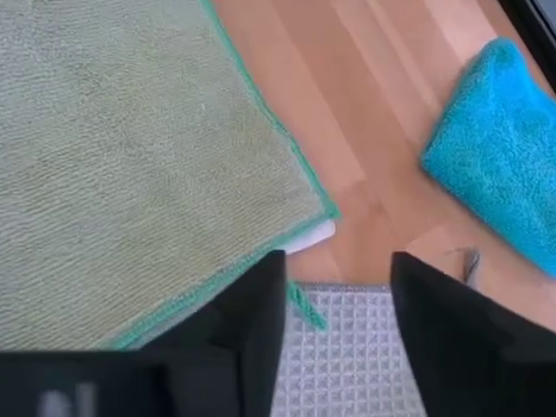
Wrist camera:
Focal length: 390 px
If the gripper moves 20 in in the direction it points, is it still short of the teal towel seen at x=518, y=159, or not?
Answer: no
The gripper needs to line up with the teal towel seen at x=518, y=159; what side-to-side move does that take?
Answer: 14.1 cm right, approximately.
